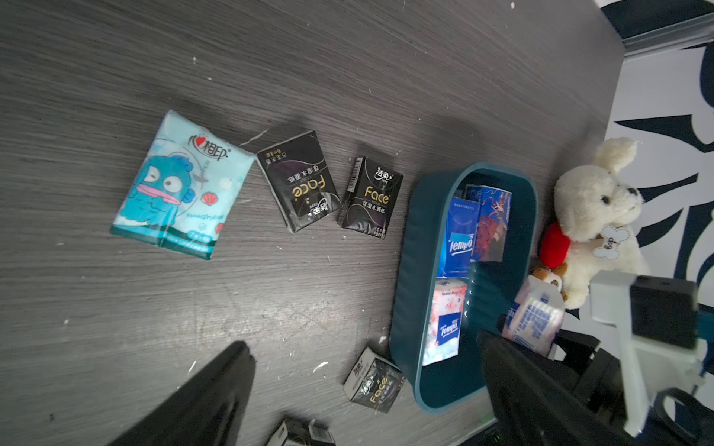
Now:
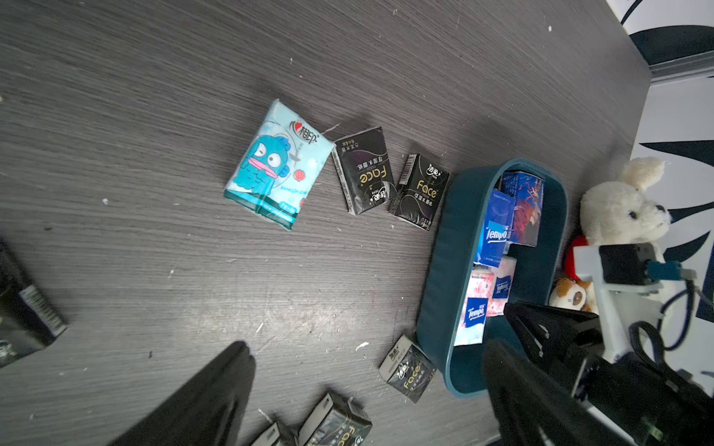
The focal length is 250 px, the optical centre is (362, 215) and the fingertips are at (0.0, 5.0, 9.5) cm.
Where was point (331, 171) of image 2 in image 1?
[263, 185]
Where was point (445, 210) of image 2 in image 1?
[406, 214]
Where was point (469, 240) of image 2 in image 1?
[431, 254]
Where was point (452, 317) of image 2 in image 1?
[419, 336]
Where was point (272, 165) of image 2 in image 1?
[171, 190]
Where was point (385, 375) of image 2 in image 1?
[349, 392]
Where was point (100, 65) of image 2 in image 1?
out of view
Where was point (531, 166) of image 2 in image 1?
[495, 169]
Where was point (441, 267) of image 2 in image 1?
[403, 280]
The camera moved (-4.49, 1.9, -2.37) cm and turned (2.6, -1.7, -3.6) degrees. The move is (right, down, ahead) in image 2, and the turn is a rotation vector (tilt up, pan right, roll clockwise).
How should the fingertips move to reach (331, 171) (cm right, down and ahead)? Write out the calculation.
Match in image 1: (263, 185)
Lens distortion: small
Corrected for the turn = (263, 185) rotated by (-2.6, 1.7, 3.6) degrees = (274, 191)
Disparity in x = 274 − 331 = -57 px
Pixels from centre = 274 − 362 = -88 px
Depth = (focal length × move right − pixels from centre × move ahead) ÷ disparity = (250 × (-4.49) − (-88) × (-2.37)) ÷ (-57) = (-1122.5 − 208.56) ÷ (-57) = -1331.06 ÷ (-57) = 23.4 cm
Right of the camera ≈ -2.9 cm
Down from the camera ≈ -3.8 cm
From the fingertips = (right, down, depth) − fingertips = (-2.9, -3.8, 23.4) − (0.0, 5.0, 9.5) = (-2.9, -8.8, 13.9) cm
Between the fingers? no
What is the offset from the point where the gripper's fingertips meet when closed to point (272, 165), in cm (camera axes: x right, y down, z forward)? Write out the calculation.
Match in image 1: (171, 190)
Lens distortion: small
Corrected for the turn = (171, 190) rotated by (-2.6, 1.7, 3.6) degrees = (185, 190)
Disparity in x = 185 − 272 = -87 px
Pixels from centre = 185 − 362 = -177 px
Depth = (focal length × move right − pixels from centre × move ahead) ÷ disparity = (250 × (-4.49) − (-177) × (-2.37)) ÷ (-87) = (-1122.5 − 419.49) ÷ (-87) = -1541.99 ÷ (-87) = 17.7 cm
Right of the camera ≈ -6.4 cm
Down from the camera ≈ -3.3 cm
From the fingertips = (right, down, depth) − fingertips = (-6.4, -3.3, 17.7) − (0.0, 5.0, 9.5) = (-6.4, -8.3, 8.2) cm
Between the fingers? no
